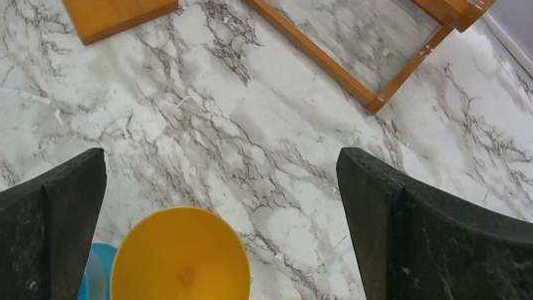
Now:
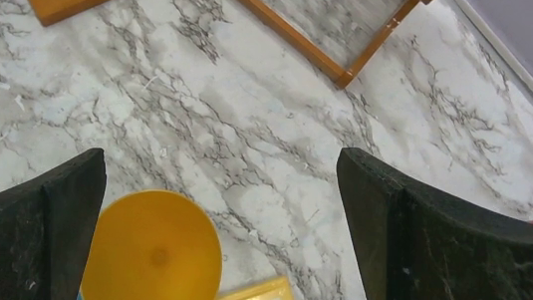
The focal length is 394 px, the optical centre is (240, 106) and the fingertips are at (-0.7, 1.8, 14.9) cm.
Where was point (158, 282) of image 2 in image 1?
out of view
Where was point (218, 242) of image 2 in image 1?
[247, 262]
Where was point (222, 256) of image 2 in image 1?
[250, 277]
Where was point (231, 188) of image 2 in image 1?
[258, 210]
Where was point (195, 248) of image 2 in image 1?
[222, 268]
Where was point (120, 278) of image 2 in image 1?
[148, 295]
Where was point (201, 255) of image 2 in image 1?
[228, 275]
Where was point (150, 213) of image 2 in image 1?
[180, 230]
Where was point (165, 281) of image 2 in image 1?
out of view
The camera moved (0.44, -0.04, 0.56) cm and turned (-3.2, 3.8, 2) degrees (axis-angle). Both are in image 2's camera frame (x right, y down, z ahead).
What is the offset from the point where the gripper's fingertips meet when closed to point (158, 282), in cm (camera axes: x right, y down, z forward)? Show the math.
Match in image 1: out of view, so can't triangulate
Depth: about 29.0 cm
Right of the camera = (x - centre x) * depth / focal length = (158 - 240) * 29.0 / 394 = -6.0 cm
Down from the camera = (y - centre y) * depth / focal length = (282 - 106) * 29.0 / 394 = 13.0 cm
Offset = (right, down, depth) - fingertips = (-6.0, 13.0, 29.0) - (-0.7, 1.8, 14.9) = (-5.3, 11.2, 14.1) cm
Is that point where the fingertips would close? no
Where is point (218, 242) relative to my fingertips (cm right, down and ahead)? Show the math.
Match in image 1: (247, 262)
Lens distortion: small
With the camera's turn undone = (247, 262) rotated by (3.2, -3.8, -2) degrees = (226, 237)
Parallax in x = 226 - 218 = 8 px, too small to triangulate
Depth: about 22.8 cm
Right of the camera = (x - centre x) * depth / focal length = (218 - 240) * 22.8 / 394 = -1.3 cm
Down from the camera = (y - centre y) * depth / focal length = (242 - 106) * 22.8 / 394 = 7.9 cm
Offset = (right, down, depth) - fingertips = (-1.3, 7.9, 22.8) - (-0.7, 1.8, 14.9) = (-0.6, 6.1, 7.9) cm
Is that point where the fingertips would close? no
